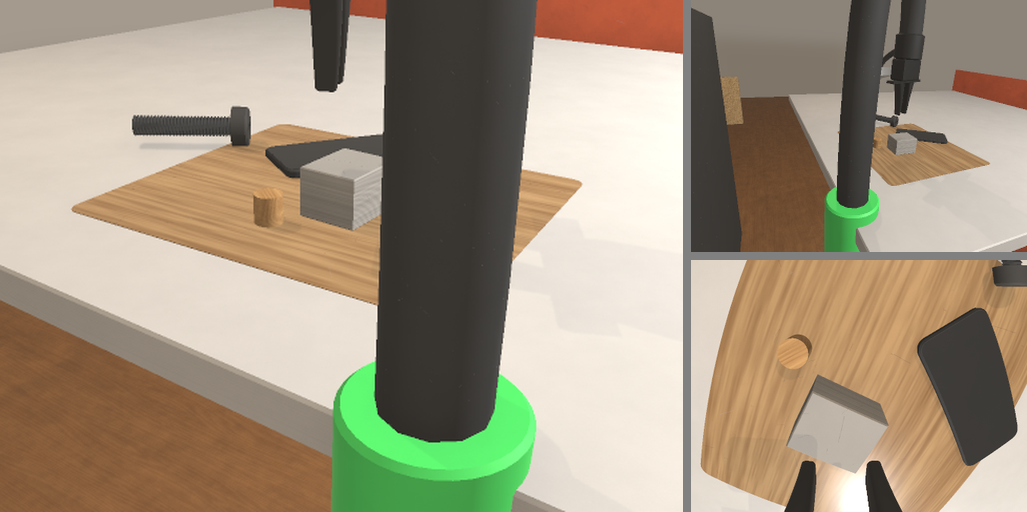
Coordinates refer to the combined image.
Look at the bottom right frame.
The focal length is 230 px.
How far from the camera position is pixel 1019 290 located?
0.17 m

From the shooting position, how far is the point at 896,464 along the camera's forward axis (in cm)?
22.1

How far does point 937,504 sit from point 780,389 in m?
0.23

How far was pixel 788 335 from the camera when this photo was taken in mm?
171

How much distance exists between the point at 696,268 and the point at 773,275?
0.244 feet

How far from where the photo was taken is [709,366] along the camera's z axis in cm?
17.3

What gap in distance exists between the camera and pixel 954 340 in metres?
0.17

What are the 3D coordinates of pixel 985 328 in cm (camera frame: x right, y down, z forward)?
(10.9, -4.8, 17.3)

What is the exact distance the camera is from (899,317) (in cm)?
17.4

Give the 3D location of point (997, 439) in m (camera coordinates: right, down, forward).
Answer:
(0.150, 0.057, 0.213)

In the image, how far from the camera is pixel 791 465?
0.696ft

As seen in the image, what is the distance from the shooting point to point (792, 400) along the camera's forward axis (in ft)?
0.62

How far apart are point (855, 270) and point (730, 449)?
203 mm
